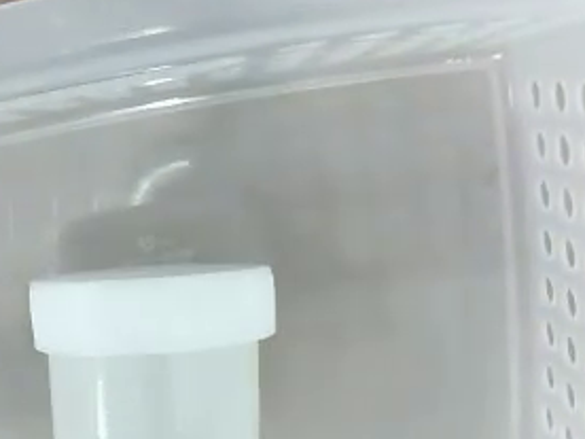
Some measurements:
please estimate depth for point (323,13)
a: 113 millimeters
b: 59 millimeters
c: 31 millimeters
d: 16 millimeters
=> a
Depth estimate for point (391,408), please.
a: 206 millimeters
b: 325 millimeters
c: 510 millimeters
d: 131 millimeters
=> a
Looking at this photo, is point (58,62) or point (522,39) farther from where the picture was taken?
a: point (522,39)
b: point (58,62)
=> a
